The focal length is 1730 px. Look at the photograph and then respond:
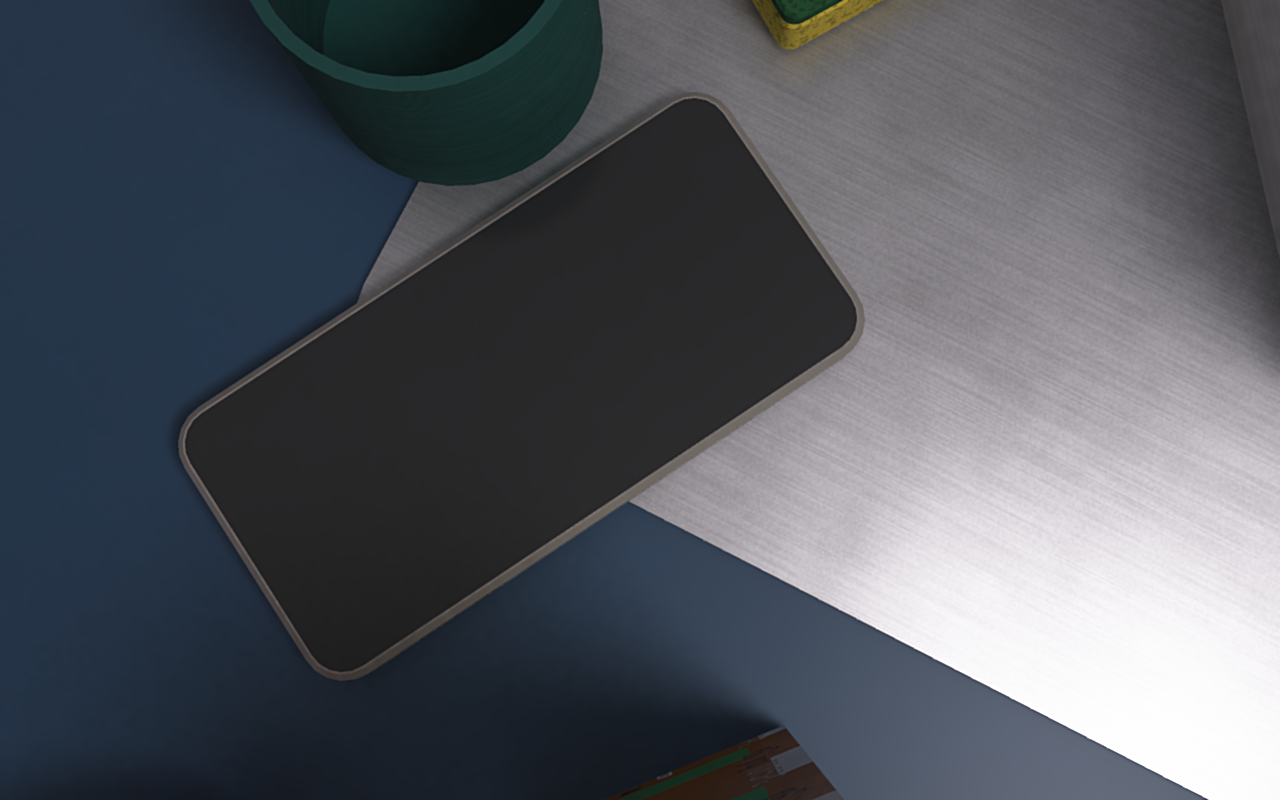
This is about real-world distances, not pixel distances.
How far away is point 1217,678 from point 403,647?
0.618 ft

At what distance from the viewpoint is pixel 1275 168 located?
15.93 inches

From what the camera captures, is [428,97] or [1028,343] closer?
[428,97]

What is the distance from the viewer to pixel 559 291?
0.407 m

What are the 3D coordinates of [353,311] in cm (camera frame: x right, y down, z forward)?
(-6.7, -2.1, 40.8)

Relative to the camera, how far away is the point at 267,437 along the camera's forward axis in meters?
0.405

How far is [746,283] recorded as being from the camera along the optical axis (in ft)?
1.333

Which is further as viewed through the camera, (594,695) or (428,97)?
(594,695)

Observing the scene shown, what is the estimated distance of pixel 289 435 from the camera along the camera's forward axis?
405mm

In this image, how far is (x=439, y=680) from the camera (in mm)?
408

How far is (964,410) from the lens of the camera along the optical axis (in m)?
0.410

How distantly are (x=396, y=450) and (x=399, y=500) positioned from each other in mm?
12

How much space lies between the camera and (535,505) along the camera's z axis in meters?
0.401

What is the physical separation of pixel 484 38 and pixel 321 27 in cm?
3.9

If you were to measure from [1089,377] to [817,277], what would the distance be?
69 mm

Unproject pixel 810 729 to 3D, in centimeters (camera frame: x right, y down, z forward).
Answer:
(4.0, 7.7, 40.5)

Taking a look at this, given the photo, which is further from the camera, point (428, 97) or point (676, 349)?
point (676, 349)
